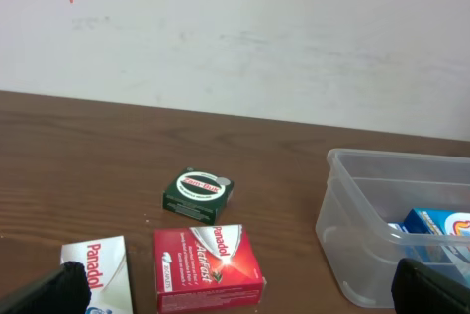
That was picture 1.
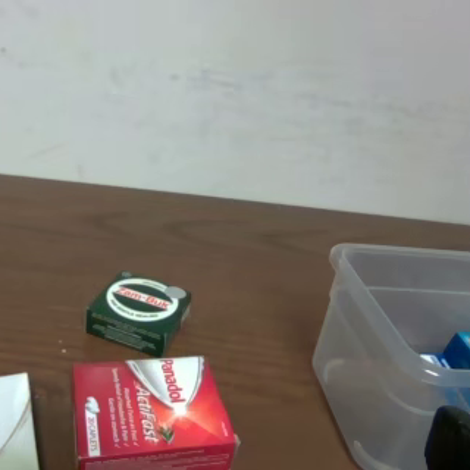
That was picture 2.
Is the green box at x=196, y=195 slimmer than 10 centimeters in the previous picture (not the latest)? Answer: yes
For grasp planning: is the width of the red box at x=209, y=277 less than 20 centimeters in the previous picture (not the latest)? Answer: yes
